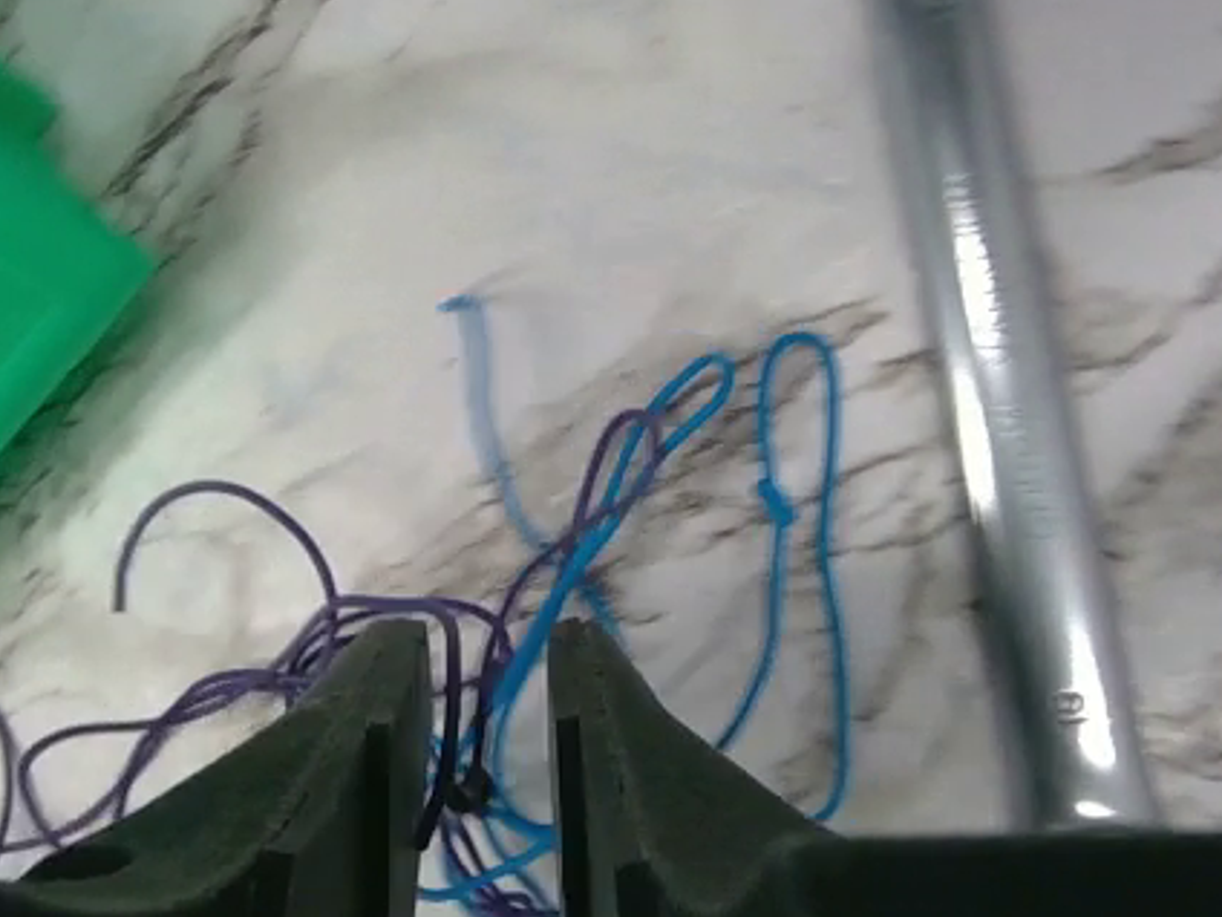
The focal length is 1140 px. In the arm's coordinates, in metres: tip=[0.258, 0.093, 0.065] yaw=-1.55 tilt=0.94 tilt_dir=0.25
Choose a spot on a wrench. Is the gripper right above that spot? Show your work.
Wrench: at (989, 295)
Spot straight below the gripper: (587, 622)
Gap right in the picture ≈ 0.067 m
Gap up in the picture ≈ 0.052 m
Picture right, in the arm's axes = (cos(yaw), sin(yaw)) = (cos(-1.55), sin(-1.55)) = (0.021, -1.000)
Picture up, in the arm's axes = (-sin(yaw), cos(yaw)) = (1.000, 0.021)
Move = gap right · picture right + gap up · picture up = 0.067 · (0.021, -1.000) + 0.052 · (1.000, 0.021) = (0.053, -0.066) m
New position = tip + move = (0.258, 0.093) + (0.053, -0.066) = (0.311, 0.027) m
Length of the move = √(0.053² + (-0.066)²) = 0.085 m
Lined up (within 0.02 m)? 0.085 ≥ 0.02, so no
